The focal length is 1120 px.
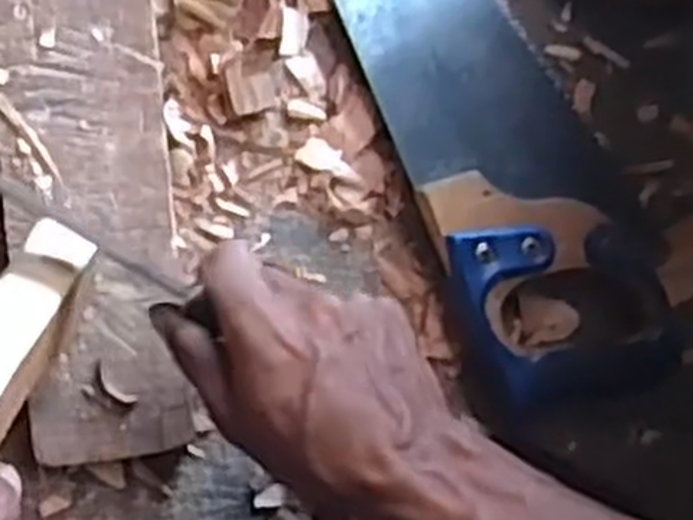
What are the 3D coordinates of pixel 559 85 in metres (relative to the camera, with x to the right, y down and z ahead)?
(0.113, -0.093, 0.612)

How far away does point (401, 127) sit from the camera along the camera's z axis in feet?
1.919

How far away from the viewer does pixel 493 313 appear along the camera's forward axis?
1.900 ft

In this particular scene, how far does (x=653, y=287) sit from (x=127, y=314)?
276 mm

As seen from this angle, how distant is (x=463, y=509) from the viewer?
440mm

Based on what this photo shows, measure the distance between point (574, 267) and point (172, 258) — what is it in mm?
209

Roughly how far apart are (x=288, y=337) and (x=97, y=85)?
0.177m

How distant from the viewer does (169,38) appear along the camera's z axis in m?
0.576

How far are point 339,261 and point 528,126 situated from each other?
0.395 ft

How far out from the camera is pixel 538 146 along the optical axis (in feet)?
1.955

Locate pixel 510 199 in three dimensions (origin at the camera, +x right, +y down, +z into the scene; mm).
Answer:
(83, -31, 585)

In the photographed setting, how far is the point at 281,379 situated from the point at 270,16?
0.217 meters

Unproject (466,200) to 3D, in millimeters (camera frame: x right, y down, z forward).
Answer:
(60, -30, 578)

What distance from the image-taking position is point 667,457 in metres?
0.620

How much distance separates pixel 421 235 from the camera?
1.951ft

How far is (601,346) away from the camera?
61.0cm

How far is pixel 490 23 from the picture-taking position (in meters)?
0.598
